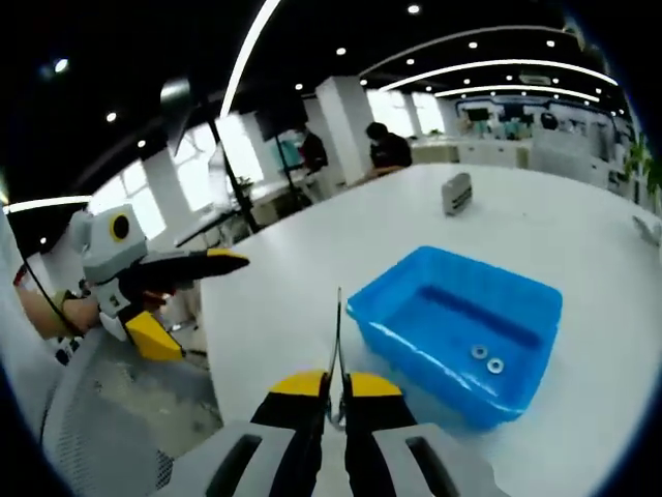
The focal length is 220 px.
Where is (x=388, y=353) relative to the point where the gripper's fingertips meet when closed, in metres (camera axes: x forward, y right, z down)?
(0.050, 0.043, 0.015)

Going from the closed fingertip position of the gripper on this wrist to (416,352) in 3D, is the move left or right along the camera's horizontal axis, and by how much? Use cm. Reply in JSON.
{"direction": "right", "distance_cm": 5.2}

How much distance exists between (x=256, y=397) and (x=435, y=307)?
217 mm

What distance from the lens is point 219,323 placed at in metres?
0.321

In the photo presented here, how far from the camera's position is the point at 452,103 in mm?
4500

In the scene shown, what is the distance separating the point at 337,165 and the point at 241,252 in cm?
413.3

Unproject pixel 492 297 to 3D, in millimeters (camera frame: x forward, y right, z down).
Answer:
(176, 158, 33)

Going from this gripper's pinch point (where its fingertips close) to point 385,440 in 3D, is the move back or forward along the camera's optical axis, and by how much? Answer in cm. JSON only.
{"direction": "back", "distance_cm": 7.8}

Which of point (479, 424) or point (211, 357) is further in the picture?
point (211, 357)

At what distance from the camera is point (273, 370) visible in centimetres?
21.6

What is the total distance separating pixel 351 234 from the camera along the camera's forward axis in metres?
0.470

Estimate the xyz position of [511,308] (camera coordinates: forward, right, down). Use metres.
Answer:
(0.158, 0.171, 0.042)

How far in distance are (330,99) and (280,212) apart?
2385 mm

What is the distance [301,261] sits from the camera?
16.81 inches

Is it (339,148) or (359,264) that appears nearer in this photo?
(359,264)

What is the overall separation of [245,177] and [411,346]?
130.18 inches

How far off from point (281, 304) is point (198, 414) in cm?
20.0

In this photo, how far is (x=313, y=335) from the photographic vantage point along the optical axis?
247mm

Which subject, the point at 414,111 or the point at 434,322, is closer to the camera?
the point at 434,322

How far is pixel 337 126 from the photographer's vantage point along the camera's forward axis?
3.420 m

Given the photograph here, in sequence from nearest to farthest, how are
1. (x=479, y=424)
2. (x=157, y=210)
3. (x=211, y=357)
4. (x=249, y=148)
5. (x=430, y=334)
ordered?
(x=479, y=424)
(x=430, y=334)
(x=211, y=357)
(x=157, y=210)
(x=249, y=148)

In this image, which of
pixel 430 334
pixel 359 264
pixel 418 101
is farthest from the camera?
pixel 418 101

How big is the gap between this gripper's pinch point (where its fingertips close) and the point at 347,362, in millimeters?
84

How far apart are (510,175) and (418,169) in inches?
18.27

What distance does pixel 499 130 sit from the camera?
3125 millimetres

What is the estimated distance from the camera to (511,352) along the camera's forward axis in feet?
0.458

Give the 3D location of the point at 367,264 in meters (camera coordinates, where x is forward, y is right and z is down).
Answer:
(0.348, 0.054, 0.000)
